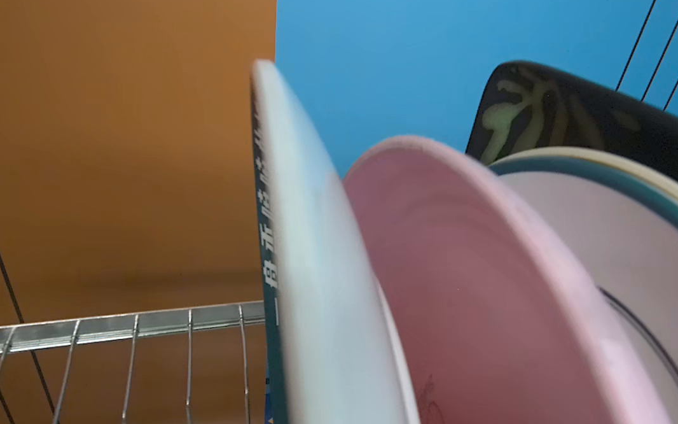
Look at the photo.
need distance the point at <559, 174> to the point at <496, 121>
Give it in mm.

A string stretched from the point at <559, 174> to the point at <496, 121> would measure 64 millimetres.

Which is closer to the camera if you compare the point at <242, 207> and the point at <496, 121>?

Of the point at <496, 121> and the point at <242, 207>, the one nearer the lens is the point at <496, 121>.

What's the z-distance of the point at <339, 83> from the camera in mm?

The camera sees the point at <339, 83> at a depth of 358 millimetres.

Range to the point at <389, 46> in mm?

The point at <389, 46> is at a depth of 349 millimetres.

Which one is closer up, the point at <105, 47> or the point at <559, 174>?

Weighing the point at <105, 47> against the point at <559, 174> for camera distance, the nearer is the point at <559, 174>.

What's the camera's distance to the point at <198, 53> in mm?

As far as I can tell, the point at <198, 53> is 335 millimetres from the camera.

